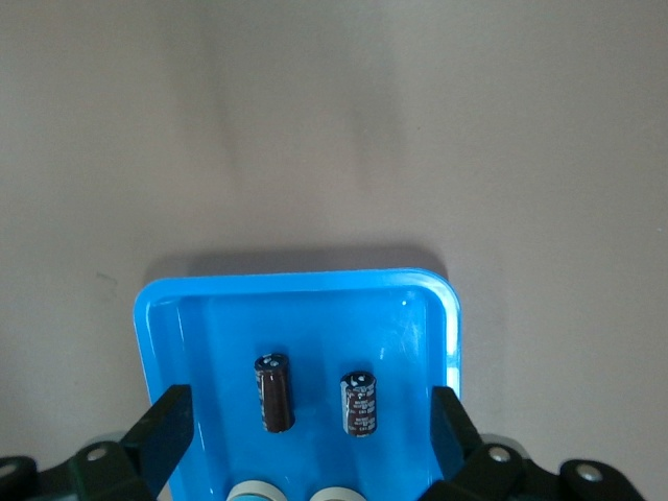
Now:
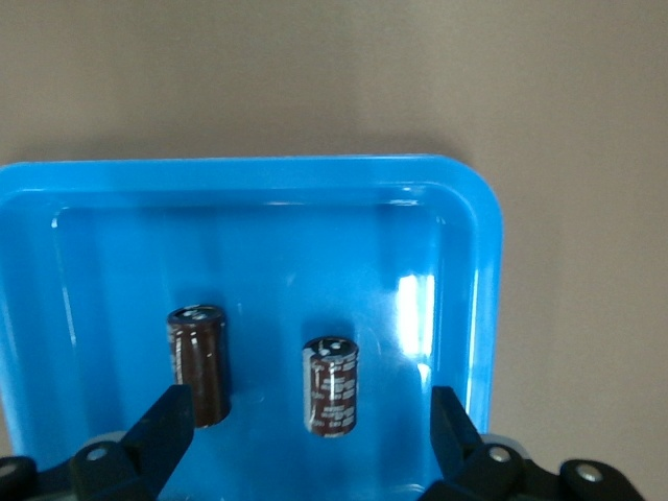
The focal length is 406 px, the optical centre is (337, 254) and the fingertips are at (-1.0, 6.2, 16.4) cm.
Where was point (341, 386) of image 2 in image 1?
[366, 405]
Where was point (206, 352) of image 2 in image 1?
[279, 386]
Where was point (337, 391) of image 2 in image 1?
[363, 408]
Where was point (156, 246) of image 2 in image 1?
[243, 320]
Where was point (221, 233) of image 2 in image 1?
[285, 311]
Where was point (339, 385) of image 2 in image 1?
[364, 405]
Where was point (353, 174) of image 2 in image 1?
[366, 283]
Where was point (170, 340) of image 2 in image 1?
[257, 380]
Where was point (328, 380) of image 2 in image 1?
[357, 402]
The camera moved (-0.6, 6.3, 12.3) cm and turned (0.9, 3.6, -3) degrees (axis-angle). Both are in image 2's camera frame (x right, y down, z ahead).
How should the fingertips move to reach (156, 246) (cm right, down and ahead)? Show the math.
Match in image 1: (243, 320)
Lens distortion: small
Without the rotation = (243, 320) rotated by (-0.9, -3.6, 3) degrees = (212, 322)
Disparity in y = 322 - 246 = 76 px
Pixels from centre = 322 - 254 = 68 px
Depth = (focal length × move down - pixels from centre × move ahead) / disparity = (406 × 6.3 - 68 × 12.3) / 76 = (2557.8 - 836.4) / 76 = 1721.4 / 76 = 22.7 cm
Right of the camera = (x - centre x) × depth / focal length = (156 - 337) × 22.7 / 406 = -10.1 cm
Down from the camera = (y - centre y) × depth / focal length = (246 - 254) × 22.7 / 406 = -0.4 cm
From the fingertips = (right, down, depth) - fingertips = (-10.1, -0.4, 22.7) - (-1.0, 6.2, 16.4) = (-9.1, -6.6, 6.3) cm
Between the fingers? no
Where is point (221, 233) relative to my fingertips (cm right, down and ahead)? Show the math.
Match in image 1: (285, 311)
Lens distortion: small
Without the rotation = (285, 311) rotated by (-0.9, -3.6, 3) degrees = (256, 315)
Disparity in y = 315 - 233 = 82 px
Pixels from centre = 315 - 254 = 61 px
Depth = (focal length × move down - pixels from centre × move ahead) / disparity = (406 × 6.3 - 61 × 12.3) / 82 = (2557.8 - 750.3) / 82 = 1807.5 / 82 = 22.0 cm
Right of the camera = (x - centre x) × depth / focal length = (221 - 337) × 22.0 / 406 = -6.3 cm
Down from the camera = (y - centre y) × depth / focal length = (233 - 254) × 22.0 / 406 = -1.1 cm
From the fingertips = (right, down, depth) - fingertips = (-6.3, -1.1, 22.0) - (-1.0, 6.2, 16.4) = (-5.3, -7.3, 5.6) cm
Between the fingers? no
